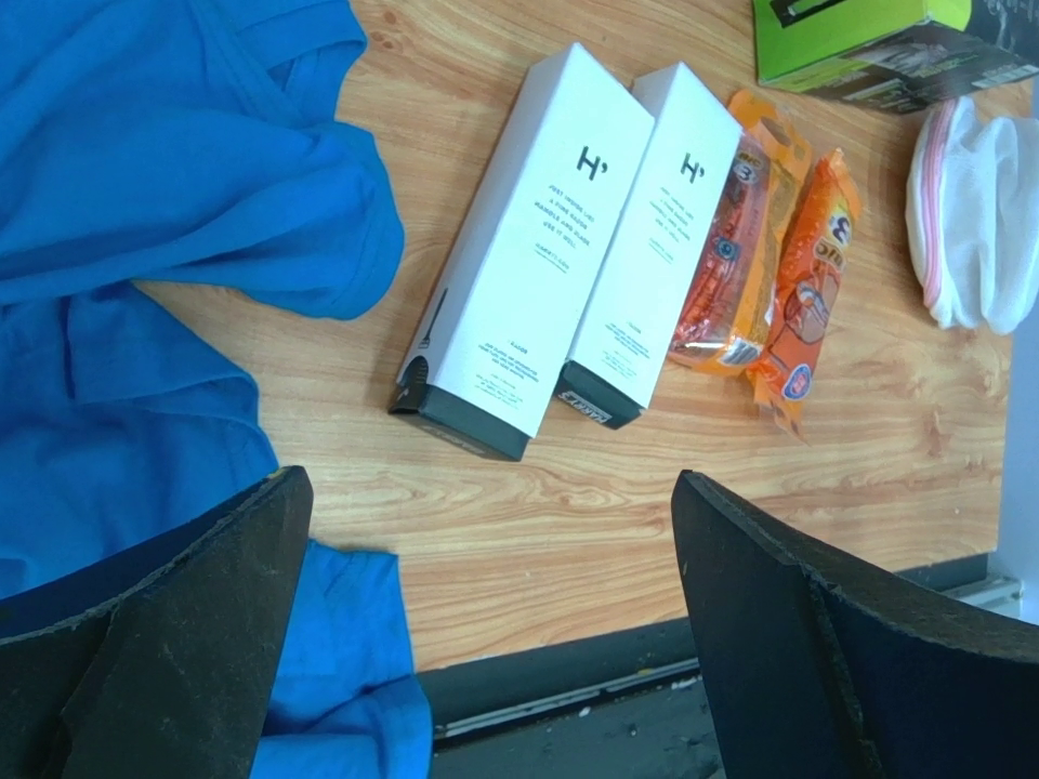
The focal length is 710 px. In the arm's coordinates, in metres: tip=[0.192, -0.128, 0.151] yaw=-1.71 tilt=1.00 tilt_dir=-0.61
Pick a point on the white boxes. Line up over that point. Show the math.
White boxes: pixel (565, 243)
Going straight down, the gripper lands at: (274, 434)
Gap right in the image ≈ 0.113 m
Gap up in the image ≈ 0.080 m
Image right, in the arm's axes = (cos(yaw), sin(yaw)) = (cos(-1.71), sin(-1.71)) = (-0.139, -0.990)
Image up, in the arm's axes = (-sin(yaw), cos(yaw)) = (0.990, -0.139)
Move = gap right · image right + gap up · image up = 0.113 · (-0.139, -0.990) + 0.080 · (0.990, -0.139) = (0.063, -0.123) m
Goal = tip + move = (0.192, -0.128) + (0.063, -0.123) = (0.255, -0.251) m
Length of the move = √(0.063² + (-0.123)²) = 0.138 m
Lined up to begin with (within 0.02 m)? 0.138 ≥ 0.02, so no
